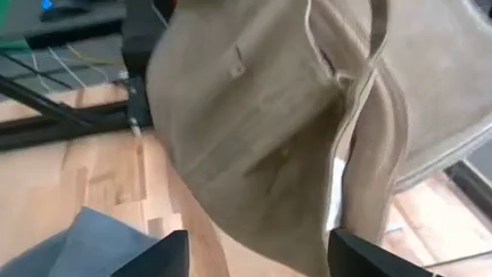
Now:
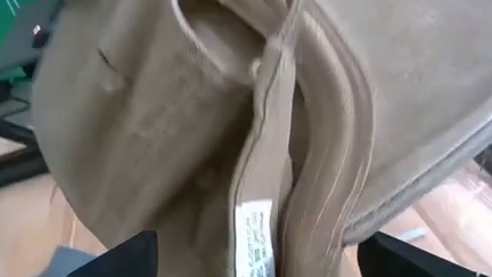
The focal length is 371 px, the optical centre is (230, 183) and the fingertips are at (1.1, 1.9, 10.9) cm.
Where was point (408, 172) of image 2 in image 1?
[433, 155]
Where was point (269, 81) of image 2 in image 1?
[363, 86]
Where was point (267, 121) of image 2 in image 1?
[358, 109]
